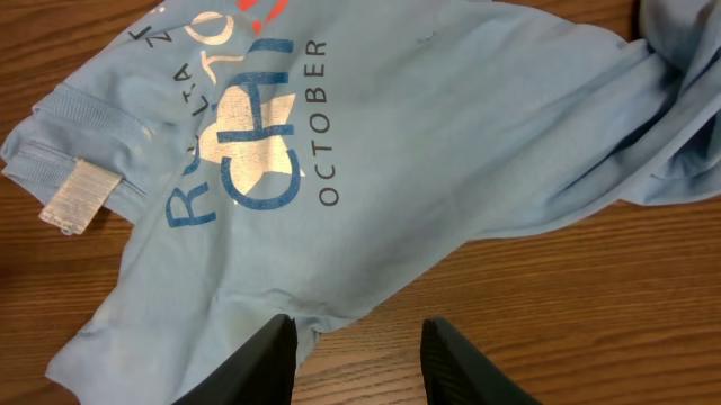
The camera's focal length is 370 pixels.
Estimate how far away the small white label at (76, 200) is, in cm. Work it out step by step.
True span ≈ 5.2 cm
Opposite edges: (58, 227), (100, 168)
Apparent span = √((100 - 58)² + (227 - 168)²) = 72 px
Distance from the camera = focal length · true span / apparent span = 370 · 5.2 / 72 = 26.7 cm
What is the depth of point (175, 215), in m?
0.274
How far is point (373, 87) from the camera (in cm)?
27.0
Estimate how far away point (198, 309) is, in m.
0.274
